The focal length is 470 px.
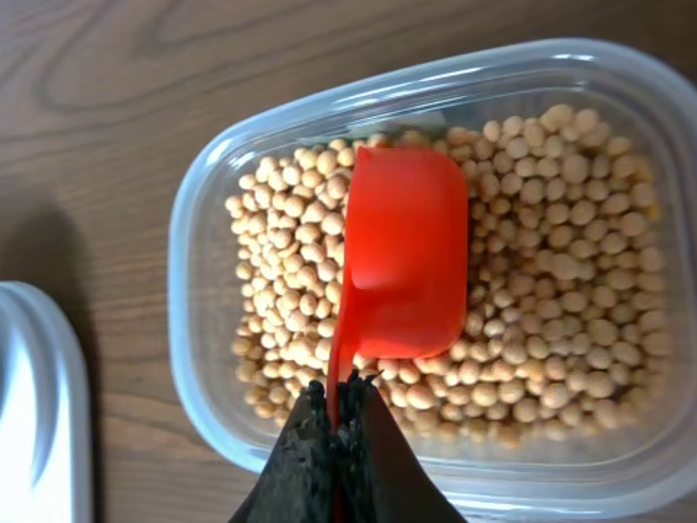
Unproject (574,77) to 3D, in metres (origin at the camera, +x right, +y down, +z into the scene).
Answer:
(0.058, -0.048, 0.124)

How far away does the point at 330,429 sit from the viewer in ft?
0.27

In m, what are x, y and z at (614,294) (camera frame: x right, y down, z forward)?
(0.074, 0.009, 0.135)

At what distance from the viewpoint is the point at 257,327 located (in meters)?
0.17

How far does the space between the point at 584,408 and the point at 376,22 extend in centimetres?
18.7

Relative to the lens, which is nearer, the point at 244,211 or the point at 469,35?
the point at 244,211

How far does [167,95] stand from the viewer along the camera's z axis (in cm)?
27.7

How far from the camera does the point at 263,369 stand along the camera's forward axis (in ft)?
0.53

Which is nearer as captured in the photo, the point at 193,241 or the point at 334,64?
the point at 193,241

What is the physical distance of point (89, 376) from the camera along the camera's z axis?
28.6 centimetres

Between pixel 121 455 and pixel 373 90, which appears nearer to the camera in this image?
pixel 373 90

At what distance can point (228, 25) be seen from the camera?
262 mm

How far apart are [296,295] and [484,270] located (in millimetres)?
62

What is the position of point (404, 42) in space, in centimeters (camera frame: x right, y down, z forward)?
(2.5, -10.1, 21.8)

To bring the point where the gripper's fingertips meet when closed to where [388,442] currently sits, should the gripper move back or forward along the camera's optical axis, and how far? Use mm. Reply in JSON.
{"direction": "back", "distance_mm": 24}

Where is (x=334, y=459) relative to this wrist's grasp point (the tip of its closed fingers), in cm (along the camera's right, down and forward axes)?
(0.3, -0.4, -2.4)

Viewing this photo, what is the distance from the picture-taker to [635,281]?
132 mm

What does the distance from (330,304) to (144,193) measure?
0.18 metres

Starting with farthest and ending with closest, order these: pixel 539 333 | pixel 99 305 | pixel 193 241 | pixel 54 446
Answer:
pixel 99 305, pixel 54 446, pixel 193 241, pixel 539 333

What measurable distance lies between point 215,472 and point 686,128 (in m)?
0.24

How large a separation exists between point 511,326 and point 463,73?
74mm

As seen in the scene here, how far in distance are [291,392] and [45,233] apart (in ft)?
0.84

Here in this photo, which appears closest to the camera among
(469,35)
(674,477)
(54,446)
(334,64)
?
(674,477)

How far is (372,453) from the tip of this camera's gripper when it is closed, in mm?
30

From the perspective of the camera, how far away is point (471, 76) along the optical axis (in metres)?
0.13

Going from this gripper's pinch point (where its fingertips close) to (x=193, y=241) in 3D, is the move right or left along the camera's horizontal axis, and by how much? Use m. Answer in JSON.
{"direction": "left", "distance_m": 0.050}

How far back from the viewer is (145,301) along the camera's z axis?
271 mm
